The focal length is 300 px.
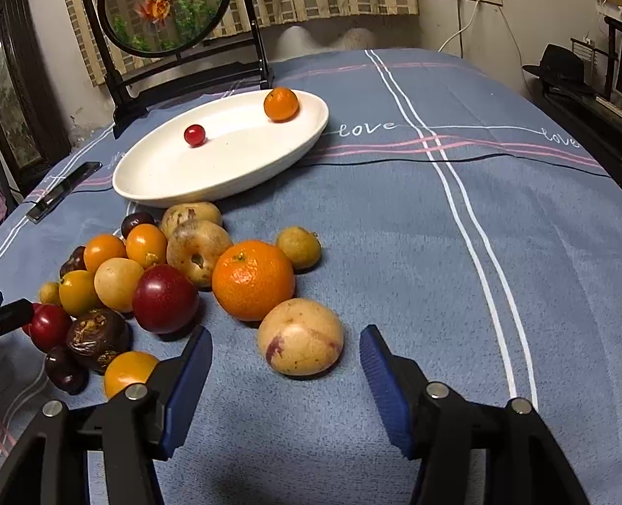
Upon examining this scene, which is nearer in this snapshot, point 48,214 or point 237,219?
point 237,219

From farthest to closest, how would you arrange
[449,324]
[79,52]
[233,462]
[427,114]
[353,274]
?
[79,52], [427,114], [353,274], [449,324], [233,462]

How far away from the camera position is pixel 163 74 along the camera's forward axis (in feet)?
3.530

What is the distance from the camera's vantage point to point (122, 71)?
0.955 metres

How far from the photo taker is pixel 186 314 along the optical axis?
159 millimetres

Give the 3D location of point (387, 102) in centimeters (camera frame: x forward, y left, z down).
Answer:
(35.4, -10.2, -19.5)

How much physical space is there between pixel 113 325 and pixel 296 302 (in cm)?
11.8

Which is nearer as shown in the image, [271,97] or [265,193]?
[265,193]

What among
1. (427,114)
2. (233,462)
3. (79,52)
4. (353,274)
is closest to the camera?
(233,462)

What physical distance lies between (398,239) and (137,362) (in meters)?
0.172

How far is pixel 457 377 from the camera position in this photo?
0.126 m

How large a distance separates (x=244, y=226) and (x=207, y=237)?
57mm

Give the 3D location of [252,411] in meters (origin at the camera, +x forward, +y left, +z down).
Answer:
(0.131, 0.027, 0.077)

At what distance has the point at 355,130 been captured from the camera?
0.312m

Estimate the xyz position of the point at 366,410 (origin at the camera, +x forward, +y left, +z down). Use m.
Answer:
(0.125, -0.026, 0.072)

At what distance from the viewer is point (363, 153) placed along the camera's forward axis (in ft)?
0.901

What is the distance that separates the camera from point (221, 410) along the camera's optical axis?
0.132m

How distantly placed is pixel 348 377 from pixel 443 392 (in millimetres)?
72

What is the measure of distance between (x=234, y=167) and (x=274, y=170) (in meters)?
0.073

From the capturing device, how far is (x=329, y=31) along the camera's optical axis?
3.106 ft

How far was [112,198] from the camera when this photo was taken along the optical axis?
30.9 cm

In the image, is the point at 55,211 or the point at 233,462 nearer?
the point at 233,462

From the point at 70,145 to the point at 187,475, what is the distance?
5.986 ft
